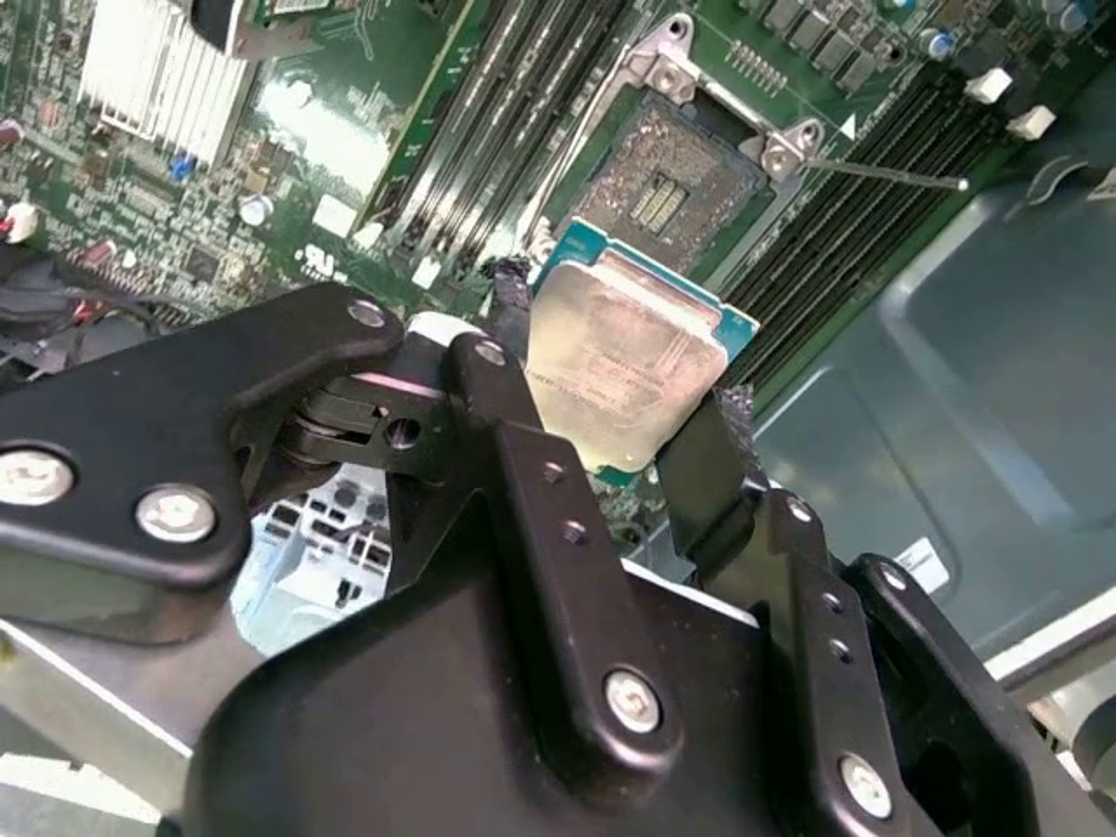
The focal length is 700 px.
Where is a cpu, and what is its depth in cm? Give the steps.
Pixel: (625, 351)
Edge pixels: (530, 309), (694, 407)
Apparent size = √((694 − 530)² + (407 − 309)²) = 191 px
Real size ≈ 4.2 cm
Depth = focal length × real size / apparent size = 700 × 4.2 / 191 = 15.4 cm
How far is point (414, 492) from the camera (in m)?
0.109
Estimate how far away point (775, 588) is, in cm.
9.8
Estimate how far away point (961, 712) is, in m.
0.091
